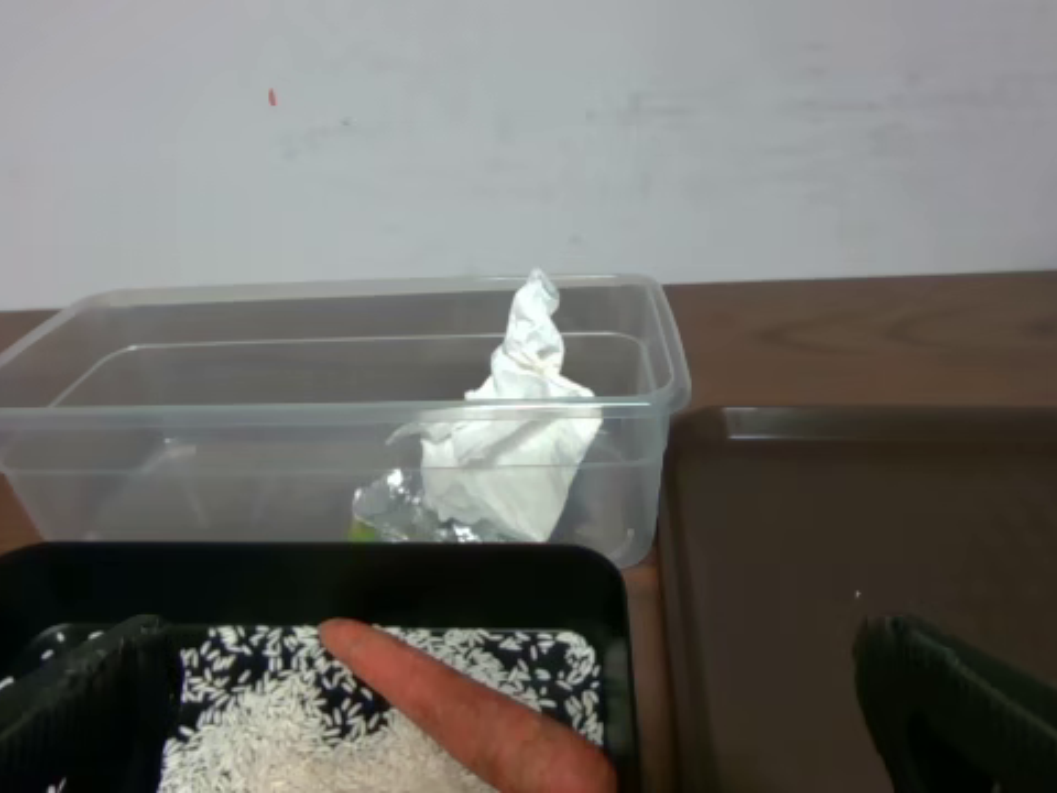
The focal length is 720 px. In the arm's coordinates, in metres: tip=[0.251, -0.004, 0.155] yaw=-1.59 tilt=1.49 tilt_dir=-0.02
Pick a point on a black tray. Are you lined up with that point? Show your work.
Black tray: pixel (62, 587)
Going straight down, the gripper lands: below the image
Gap right in the image ≈ -0.204 m
Gap up in the image ≈ 0.159 m
Image right, in the arm's axes = (cos(yaw), sin(yaw)) = (cos(-1.59), sin(-1.59)) = (-0.019, -1.000)
Image up, in the arm's axes = (-sin(yaw), cos(yaw)) = (1.000, -0.019)
Move = gap right * image right + gap up * image up = -0.204 * (-0.019, -1.000) + 0.159 * (1.000, -0.019) = (0.163, 0.201) m
Target = tip + move = (0.251, -0.004) + (0.163, 0.201) = (0.414, 0.197) m
Length of the move = sqrt(0.163^2 + 0.201^2) = 0.259 m
Lined up (within 0.02 m)? 0.259 >= 0.02, so no
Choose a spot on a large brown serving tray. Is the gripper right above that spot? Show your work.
Large brown serving tray: pixel (1016, 525)
Going straight down, the gripper lands: below the image
Gap right in the image ≈ 0.237 m
Gap up in the image ≈ 0.200 m
Image right, in the arm's axes = (cos(yaw), sin(yaw)) = (cos(-1.59), sin(-1.59)) = (-0.019, -1.000)
Image up, in the arm's axes = (-sin(yaw), cos(yaw)) = (1.000, -0.019)
Move = gap right * image right + gap up * image up = 0.237 * (-0.019, -1.000) + 0.200 * (1.000, -0.019) = (0.195, -0.241) m
Target = tip + move = (0.251, -0.004) + (0.195, -0.241) = (0.446, -0.245) m
Length of the move = sqrt(0.195^2 + (-0.241)^2) = 0.310 m
Lined up (within 0.02 m)? 0.310 >= 0.02, so no
